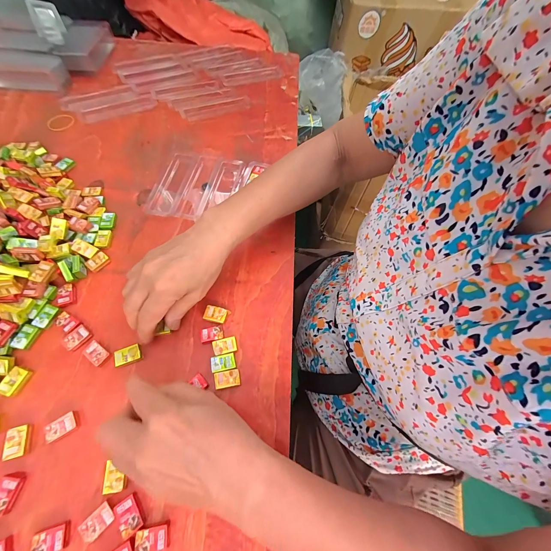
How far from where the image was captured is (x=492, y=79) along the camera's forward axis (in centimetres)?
17.4

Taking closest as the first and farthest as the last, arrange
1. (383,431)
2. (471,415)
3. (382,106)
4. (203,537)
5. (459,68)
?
(471,415)
(459,68)
(203,537)
(382,106)
(383,431)

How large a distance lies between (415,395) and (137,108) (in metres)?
0.62

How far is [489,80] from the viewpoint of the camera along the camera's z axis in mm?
175

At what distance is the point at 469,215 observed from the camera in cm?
18.1

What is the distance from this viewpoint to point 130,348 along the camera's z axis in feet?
0.90

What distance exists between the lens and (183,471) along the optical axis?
6.79 inches

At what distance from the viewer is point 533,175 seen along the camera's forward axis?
12.5cm

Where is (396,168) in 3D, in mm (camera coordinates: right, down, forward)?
(124, -110, 260)

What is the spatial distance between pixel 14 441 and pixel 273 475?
0.797 feet

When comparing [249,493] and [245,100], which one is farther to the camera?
[245,100]

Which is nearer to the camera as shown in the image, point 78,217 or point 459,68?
point 459,68

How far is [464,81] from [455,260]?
13.1 cm

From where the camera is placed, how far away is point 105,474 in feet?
0.74

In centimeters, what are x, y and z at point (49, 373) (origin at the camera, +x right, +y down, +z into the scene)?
(-23.7, 10.3, 26.4)

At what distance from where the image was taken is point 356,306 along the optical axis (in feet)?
0.83

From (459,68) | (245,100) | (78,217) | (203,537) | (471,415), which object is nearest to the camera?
(471,415)

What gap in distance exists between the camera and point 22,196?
335 mm

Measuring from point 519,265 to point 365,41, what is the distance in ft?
3.50

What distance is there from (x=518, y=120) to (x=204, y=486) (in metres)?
0.31

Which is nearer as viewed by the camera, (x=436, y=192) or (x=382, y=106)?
(x=436, y=192)

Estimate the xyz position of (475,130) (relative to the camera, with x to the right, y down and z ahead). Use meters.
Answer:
(0.137, -0.100, 0.173)

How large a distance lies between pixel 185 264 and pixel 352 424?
27.4 centimetres
